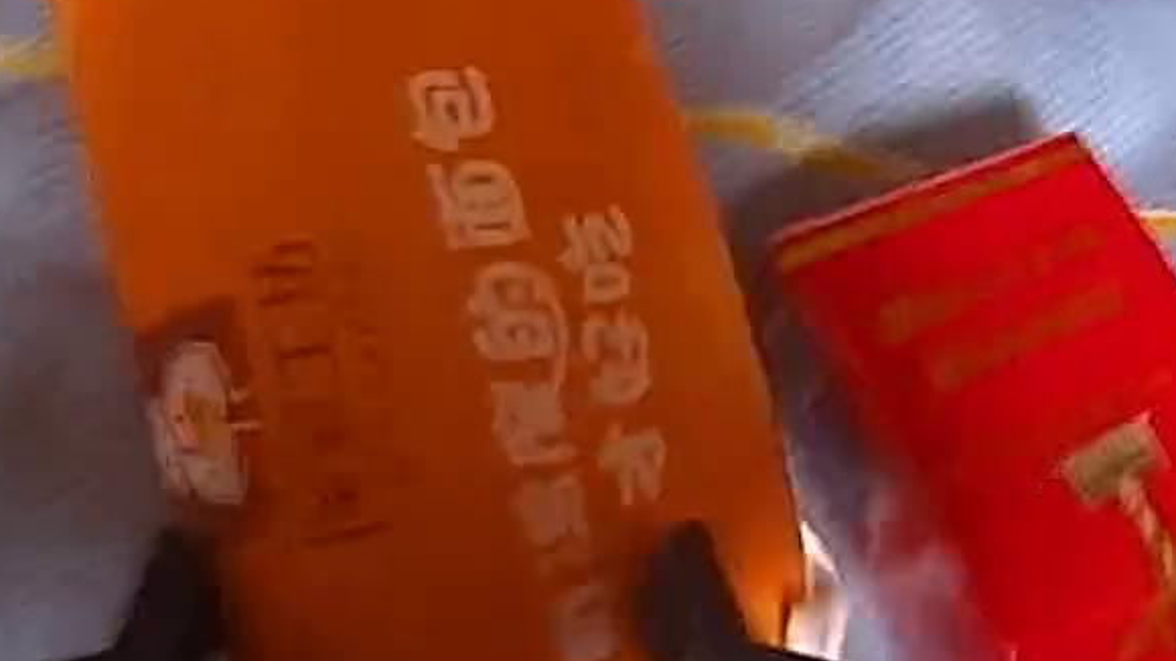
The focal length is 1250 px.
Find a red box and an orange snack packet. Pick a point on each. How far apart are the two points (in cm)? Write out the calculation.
Red box: pixel (1106, 556), depth ≈ 12.4 cm
Orange snack packet: pixel (430, 290), depth ≈ 12.2 cm
Offset across the image ≈ 8.2 cm
Depth offset = 12.4 − 12.2 = 0.2 cm
Total distance = √(offset across the image² + depth offset²) = √(8.2² + 0.2²) = 8.2 cm
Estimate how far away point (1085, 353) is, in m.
0.139
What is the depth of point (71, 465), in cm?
14.8
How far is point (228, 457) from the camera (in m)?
0.118
